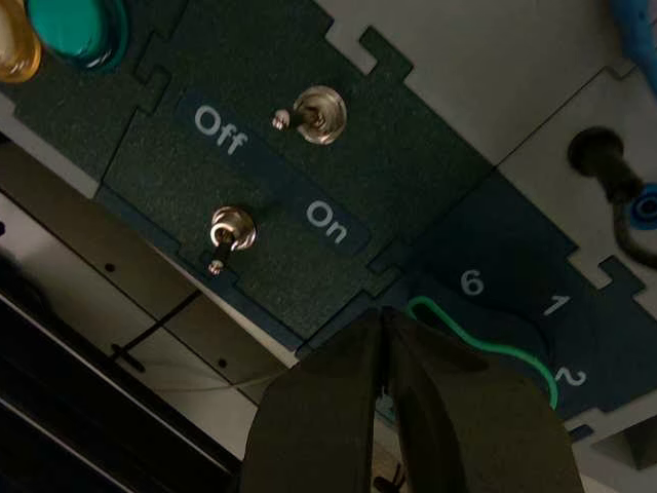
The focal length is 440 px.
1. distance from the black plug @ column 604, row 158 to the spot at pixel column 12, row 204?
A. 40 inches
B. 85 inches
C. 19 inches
C
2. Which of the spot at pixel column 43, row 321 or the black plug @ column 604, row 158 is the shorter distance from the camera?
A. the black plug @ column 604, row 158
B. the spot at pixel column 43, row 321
A
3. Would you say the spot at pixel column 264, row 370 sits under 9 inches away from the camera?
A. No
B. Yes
A
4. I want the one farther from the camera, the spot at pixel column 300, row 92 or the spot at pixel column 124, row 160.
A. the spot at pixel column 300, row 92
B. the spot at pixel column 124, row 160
B
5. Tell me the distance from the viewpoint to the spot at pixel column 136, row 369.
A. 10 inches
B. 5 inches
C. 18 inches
C
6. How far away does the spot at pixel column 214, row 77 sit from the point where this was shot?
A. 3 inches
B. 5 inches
B
